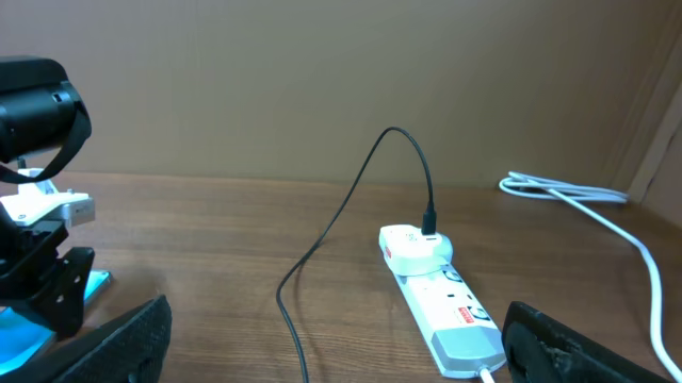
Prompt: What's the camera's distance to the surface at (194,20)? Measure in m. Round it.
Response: 0.54 m.

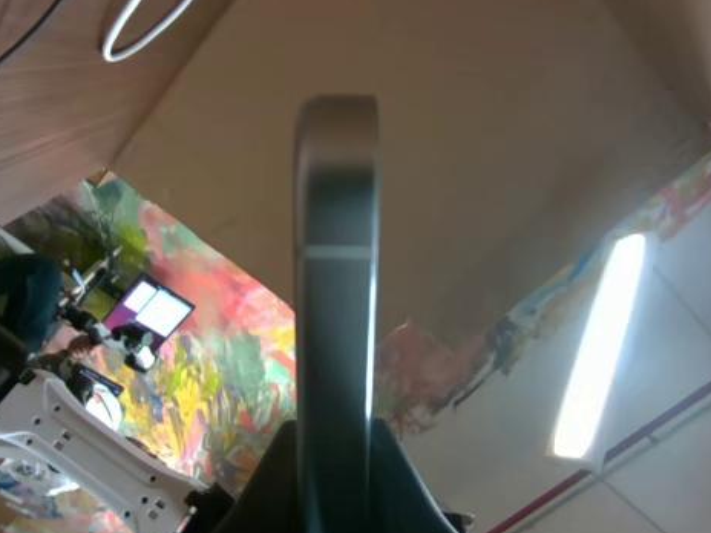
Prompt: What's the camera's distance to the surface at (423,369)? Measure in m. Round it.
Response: 2.95 m.

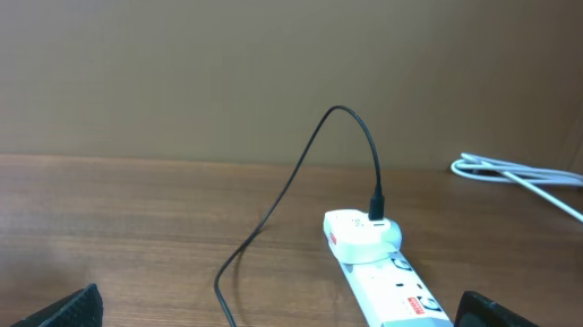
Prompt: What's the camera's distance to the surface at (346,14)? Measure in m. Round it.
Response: 0.56 m.

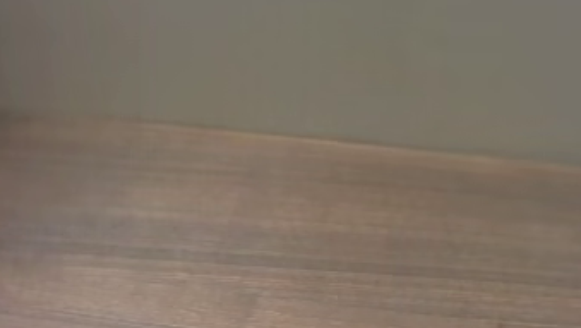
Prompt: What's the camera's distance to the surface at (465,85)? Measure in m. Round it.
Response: 0.59 m.

